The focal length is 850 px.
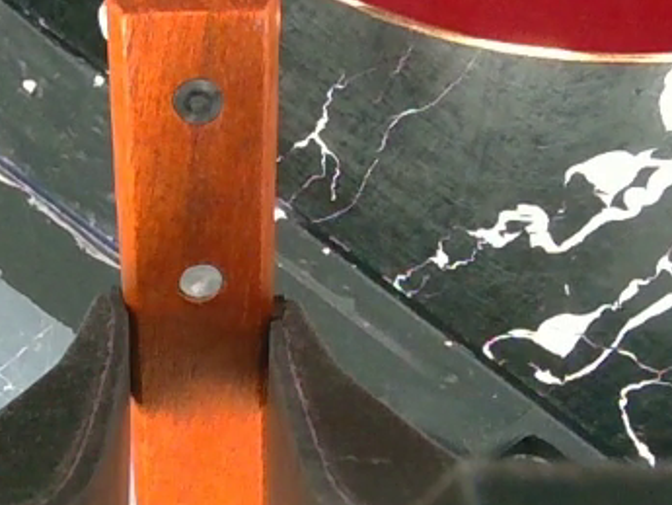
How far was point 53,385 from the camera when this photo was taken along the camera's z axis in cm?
9.7

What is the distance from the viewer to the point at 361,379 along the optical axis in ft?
1.077

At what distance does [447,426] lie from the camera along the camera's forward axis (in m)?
0.329

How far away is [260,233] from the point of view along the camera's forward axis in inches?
5.04

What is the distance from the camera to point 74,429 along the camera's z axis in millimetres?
84

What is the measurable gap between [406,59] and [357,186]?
48 mm

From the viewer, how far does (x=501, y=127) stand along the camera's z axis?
0.827ft

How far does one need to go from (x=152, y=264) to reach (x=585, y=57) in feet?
0.412

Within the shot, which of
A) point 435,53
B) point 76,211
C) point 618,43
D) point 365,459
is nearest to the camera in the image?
point 365,459

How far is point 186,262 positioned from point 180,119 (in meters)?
0.024

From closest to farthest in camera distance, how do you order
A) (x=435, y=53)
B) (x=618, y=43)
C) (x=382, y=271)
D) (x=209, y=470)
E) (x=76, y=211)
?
(x=209, y=470)
(x=618, y=43)
(x=435, y=53)
(x=382, y=271)
(x=76, y=211)

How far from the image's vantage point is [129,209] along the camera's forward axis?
12.2cm

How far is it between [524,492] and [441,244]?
0.807 ft

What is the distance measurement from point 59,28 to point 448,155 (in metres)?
0.134

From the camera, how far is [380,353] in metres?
0.318

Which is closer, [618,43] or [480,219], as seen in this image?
[618,43]

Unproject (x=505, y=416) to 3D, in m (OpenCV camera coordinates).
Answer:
(0.059, 0.058, 0.319)

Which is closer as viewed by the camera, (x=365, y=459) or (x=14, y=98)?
(x=365, y=459)

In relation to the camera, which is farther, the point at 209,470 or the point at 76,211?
the point at 76,211

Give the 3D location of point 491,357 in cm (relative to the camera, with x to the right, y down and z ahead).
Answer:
(5.2, 3.6, 30.3)

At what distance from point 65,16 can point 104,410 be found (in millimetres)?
210

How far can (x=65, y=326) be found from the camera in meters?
0.357

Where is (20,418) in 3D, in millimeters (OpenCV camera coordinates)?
(-34, 18, 87)
